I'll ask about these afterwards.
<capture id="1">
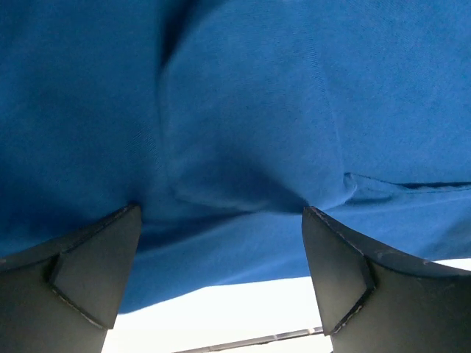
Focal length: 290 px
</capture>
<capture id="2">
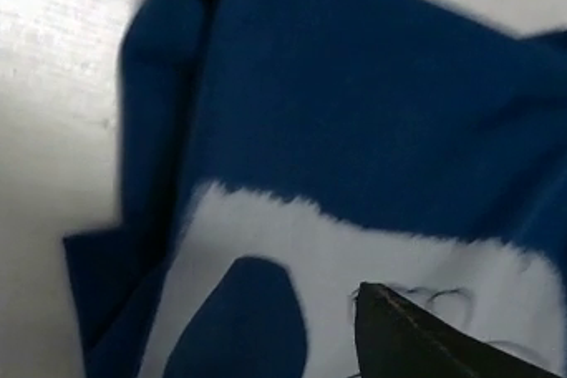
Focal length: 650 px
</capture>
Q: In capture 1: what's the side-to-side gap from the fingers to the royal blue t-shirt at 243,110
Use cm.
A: 1.1 cm right
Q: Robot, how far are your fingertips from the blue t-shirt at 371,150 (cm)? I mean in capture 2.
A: 11.6 cm
